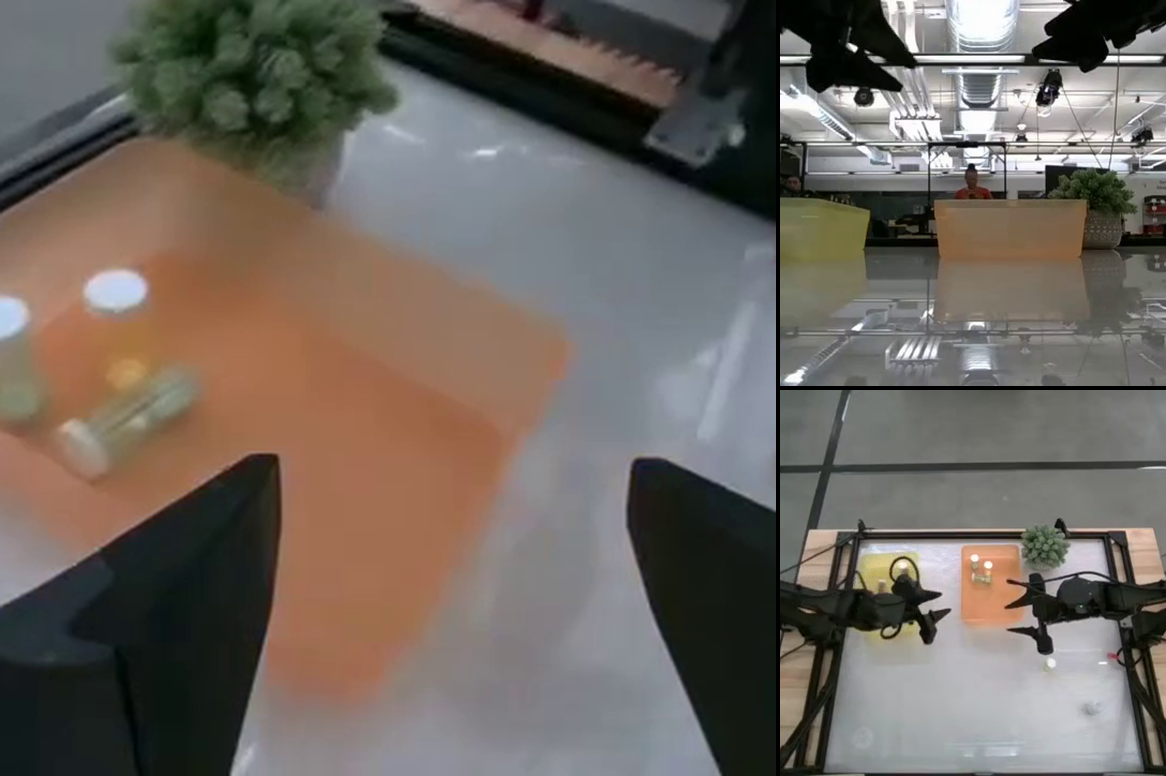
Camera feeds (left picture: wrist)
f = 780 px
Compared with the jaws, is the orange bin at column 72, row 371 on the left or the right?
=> To grasp the orange bin at column 72, row 371, the jaws have to slide left.
